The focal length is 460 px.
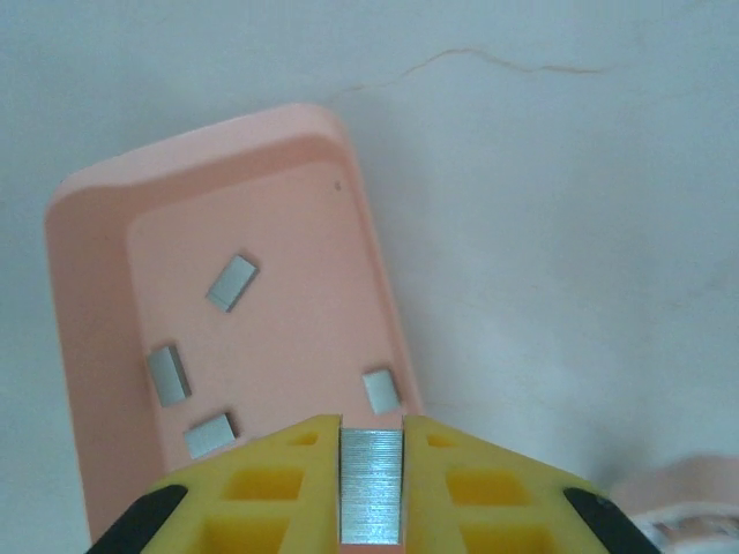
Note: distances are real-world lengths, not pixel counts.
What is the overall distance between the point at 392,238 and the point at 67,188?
139 mm

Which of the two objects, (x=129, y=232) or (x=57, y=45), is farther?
(x=57, y=45)

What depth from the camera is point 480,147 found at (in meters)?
0.211

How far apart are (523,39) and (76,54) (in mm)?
233

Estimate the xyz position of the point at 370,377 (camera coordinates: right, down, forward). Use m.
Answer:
(0.001, 0.044, 0.198)

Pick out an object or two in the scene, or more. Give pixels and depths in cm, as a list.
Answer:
- shallow pink tray [86,242]: 19.5 cm

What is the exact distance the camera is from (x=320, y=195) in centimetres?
21.4

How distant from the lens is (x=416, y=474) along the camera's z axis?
68 millimetres

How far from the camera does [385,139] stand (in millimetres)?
217

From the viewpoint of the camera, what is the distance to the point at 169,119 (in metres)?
0.231

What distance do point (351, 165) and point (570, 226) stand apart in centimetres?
10.2

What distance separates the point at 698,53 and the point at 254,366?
24.8cm

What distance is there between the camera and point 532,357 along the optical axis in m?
0.197

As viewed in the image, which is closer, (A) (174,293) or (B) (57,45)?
(A) (174,293)

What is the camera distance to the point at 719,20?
0.674 feet

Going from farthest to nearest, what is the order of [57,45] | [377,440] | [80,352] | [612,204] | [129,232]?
[57,45] → [129,232] → [612,204] → [80,352] → [377,440]

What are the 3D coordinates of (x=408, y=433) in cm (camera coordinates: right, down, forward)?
(0.7, 2.8, 8.1)

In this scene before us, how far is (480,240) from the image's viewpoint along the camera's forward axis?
20.5 cm
